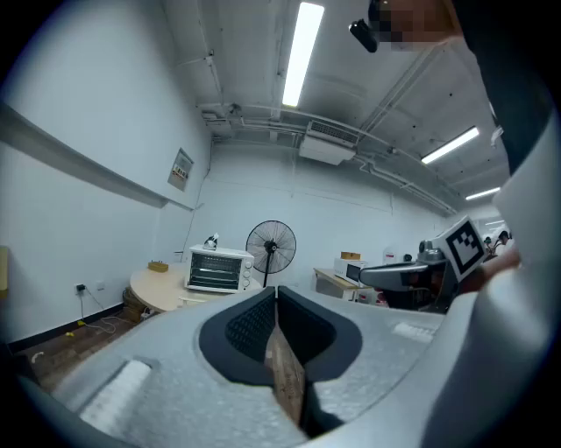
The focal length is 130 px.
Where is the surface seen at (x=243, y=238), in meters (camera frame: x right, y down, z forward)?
(-0.597, 0.297, 2.307)

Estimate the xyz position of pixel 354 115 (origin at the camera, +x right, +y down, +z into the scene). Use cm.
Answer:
(137.9, -188.6, 177.4)

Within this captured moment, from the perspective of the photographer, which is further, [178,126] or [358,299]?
[358,299]

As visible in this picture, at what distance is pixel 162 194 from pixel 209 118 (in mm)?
1591

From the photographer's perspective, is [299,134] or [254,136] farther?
[254,136]

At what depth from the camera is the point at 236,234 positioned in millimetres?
2306

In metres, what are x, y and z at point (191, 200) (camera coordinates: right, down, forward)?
(-1.519, -0.375, 2.114)

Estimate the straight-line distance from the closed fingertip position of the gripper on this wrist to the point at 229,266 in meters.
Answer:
1.043

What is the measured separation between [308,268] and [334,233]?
2.832ft

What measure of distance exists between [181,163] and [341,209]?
3025mm

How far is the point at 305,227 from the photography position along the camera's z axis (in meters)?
2.458

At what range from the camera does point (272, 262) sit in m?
1.912

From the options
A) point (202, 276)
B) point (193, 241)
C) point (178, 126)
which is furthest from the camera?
point (193, 241)

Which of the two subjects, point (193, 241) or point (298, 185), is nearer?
point (193, 241)

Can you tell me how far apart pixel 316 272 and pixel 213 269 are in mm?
1776

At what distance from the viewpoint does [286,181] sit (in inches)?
100.71

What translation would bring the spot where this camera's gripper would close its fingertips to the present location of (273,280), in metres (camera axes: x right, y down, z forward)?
(-0.060, 0.998, 2.139)

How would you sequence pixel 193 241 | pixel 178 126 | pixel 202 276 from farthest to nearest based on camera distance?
pixel 193 241 > pixel 178 126 > pixel 202 276

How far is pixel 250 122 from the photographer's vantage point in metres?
2.015

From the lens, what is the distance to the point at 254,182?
2.495 m

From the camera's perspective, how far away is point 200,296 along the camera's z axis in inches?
25.81

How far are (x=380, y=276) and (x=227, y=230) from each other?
2.383 m

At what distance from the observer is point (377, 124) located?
5.407 feet

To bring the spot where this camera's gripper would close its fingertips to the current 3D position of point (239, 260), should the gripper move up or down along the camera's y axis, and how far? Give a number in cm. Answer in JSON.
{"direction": "down", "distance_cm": 21.2}

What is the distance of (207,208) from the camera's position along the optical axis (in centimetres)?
231.6

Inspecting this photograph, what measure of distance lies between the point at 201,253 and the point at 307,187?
230.8cm

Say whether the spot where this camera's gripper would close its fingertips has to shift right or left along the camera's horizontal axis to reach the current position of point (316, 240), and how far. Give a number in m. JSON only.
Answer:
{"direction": "right", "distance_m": 0.752}
